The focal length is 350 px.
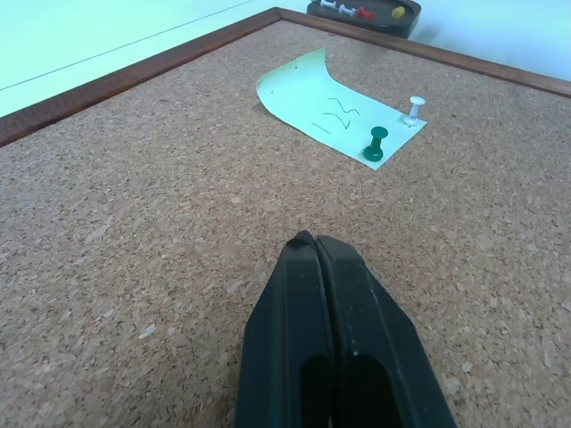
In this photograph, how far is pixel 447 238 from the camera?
12.1cm

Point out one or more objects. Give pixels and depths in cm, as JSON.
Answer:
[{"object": "dark green pushpin", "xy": [376, 144], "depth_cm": 14.4}, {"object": "white pushpin", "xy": [414, 110], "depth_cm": 16.5}]

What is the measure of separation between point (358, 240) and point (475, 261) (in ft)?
0.128

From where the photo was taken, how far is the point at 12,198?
4.84 inches

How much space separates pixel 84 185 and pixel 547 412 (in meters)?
0.157

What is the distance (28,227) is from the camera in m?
0.114

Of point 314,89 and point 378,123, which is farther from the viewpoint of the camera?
point 314,89

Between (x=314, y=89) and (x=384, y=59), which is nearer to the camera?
(x=314, y=89)

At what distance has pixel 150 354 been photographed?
0.088 m

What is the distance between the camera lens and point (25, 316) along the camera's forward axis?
0.093 metres

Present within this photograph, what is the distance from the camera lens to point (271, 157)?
0.147m

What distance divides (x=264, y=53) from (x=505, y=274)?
0.612 ft

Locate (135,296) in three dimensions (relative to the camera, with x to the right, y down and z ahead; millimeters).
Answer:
(-43, 23, 99)

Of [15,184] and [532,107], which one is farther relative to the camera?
[532,107]

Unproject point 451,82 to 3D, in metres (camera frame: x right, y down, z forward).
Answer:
(0.098, -0.079, 0.206)

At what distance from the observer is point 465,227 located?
0.125 metres

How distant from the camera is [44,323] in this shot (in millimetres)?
92
